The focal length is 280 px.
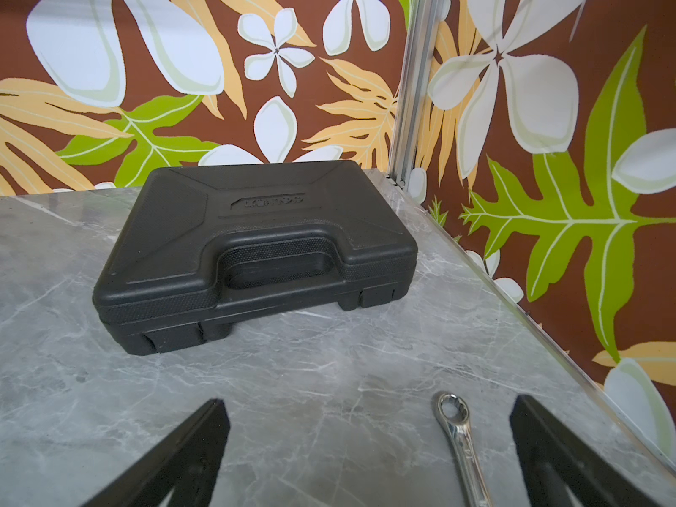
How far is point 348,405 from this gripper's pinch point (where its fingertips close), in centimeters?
11.8

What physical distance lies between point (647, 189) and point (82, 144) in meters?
0.612

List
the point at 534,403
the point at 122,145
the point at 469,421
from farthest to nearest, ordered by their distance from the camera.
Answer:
the point at 122,145 > the point at 469,421 > the point at 534,403

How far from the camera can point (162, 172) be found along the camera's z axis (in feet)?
1.019

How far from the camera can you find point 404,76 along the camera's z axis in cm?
46.0

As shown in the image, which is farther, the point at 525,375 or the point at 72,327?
the point at 72,327

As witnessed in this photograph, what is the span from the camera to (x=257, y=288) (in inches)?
8.57

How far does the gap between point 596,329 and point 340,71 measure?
449 mm

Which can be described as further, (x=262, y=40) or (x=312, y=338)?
(x=262, y=40)

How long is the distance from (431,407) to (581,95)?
0.282 meters

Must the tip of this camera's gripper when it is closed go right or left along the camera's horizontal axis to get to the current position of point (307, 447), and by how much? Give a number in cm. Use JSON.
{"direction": "left", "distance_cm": 2.7}

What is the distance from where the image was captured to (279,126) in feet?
1.501

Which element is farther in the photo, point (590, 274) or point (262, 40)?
point (262, 40)

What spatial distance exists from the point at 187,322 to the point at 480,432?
0.705 ft

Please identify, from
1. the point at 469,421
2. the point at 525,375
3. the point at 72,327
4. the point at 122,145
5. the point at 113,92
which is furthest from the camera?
the point at 122,145

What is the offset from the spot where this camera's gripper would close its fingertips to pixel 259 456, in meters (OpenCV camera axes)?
(-0.056, 0.065, 0.084)

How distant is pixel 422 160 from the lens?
50.1 centimetres

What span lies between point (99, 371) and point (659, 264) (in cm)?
42.6

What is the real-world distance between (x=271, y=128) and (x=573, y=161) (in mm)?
397

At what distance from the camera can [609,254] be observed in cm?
23.3

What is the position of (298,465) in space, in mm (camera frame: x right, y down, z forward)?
(-23, 120, 175)

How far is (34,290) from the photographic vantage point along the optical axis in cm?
27.3

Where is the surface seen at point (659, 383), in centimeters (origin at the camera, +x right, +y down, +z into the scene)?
(26.7, 10.1, 21.3)

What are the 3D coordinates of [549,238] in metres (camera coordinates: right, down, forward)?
(0.229, -0.015, 0.287)

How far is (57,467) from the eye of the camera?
6.91 inches

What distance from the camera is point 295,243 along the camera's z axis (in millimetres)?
244

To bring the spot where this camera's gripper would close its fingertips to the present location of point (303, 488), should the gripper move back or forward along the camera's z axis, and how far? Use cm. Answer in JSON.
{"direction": "forward", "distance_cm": 7.2}
